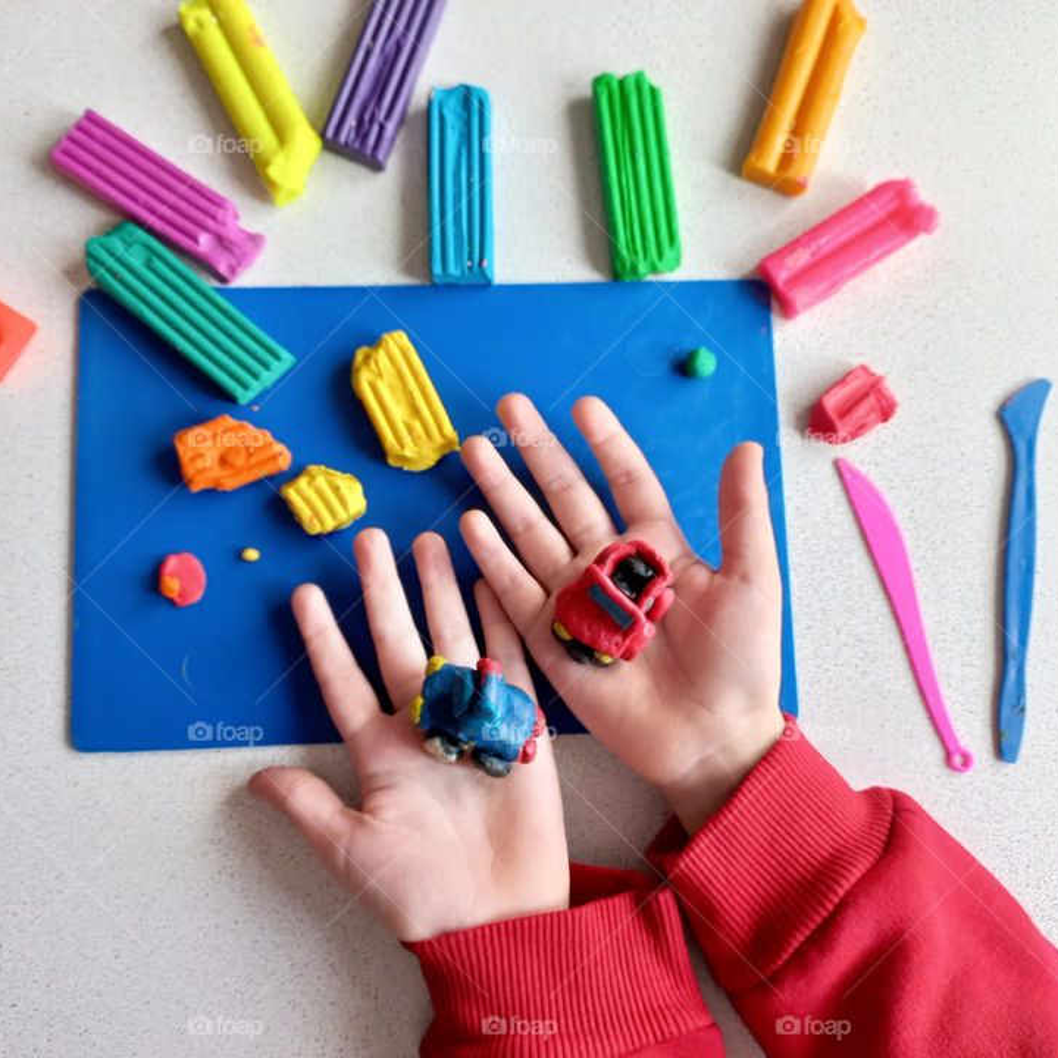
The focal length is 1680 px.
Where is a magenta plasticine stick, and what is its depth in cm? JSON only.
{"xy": [157, 196], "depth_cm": 52.0}
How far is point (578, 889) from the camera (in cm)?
48.7
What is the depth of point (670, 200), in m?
0.525
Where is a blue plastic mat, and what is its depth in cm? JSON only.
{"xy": [324, 423], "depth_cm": 51.4}
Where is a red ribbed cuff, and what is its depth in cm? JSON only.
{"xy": [772, 858], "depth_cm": 47.2}
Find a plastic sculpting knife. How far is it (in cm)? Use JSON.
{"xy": [1017, 562], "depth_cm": 51.9}
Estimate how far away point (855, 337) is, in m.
0.530
